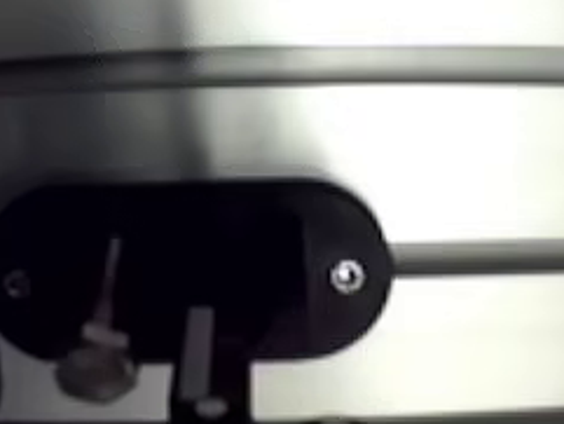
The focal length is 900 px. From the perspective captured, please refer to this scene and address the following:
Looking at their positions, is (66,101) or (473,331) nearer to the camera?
(66,101)

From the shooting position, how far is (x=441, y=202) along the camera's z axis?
0.732ft

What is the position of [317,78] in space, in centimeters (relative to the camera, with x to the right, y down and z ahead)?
(0.9, -3.3, 22.0)

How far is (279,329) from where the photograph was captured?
0.214 metres

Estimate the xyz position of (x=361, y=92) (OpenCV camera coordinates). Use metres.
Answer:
(0.019, -0.029, 0.215)

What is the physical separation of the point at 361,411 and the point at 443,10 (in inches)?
4.23

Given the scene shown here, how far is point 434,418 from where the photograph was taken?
0.246 meters

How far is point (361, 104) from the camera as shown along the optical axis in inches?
8.49

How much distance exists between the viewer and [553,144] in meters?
0.220

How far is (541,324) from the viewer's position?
0.768 ft

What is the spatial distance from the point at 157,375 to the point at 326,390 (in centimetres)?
4.5

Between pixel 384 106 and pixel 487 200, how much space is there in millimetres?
36

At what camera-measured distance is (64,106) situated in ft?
0.701

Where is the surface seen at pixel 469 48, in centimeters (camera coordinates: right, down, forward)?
(4.7, -4.1, 21.9)

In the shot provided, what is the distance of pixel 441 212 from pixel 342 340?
41mm

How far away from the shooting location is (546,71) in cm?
22.1

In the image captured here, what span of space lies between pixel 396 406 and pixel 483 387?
2.4 centimetres

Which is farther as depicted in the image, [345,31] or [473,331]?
[473,331]

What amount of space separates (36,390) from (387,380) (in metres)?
0.095

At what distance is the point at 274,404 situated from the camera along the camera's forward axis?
0.778 ft
